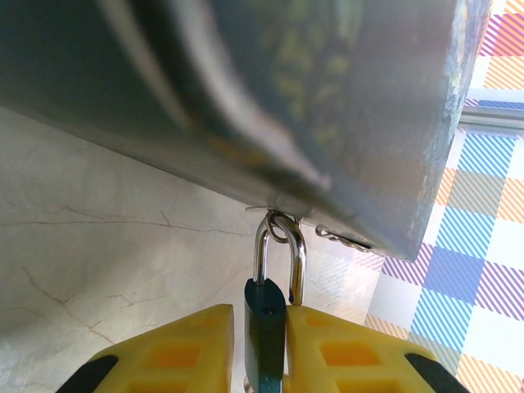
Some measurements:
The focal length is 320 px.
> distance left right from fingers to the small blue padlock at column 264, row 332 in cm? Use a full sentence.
To be in line with the small blue padlock at column 264, row 332, the fingertips should slide 0.1 cm to the right.
